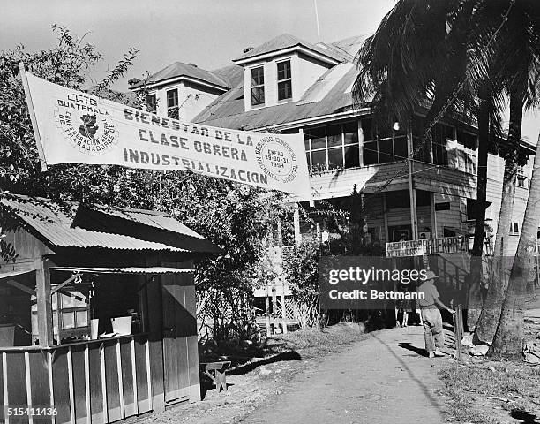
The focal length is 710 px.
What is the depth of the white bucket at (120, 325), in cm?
1003.9
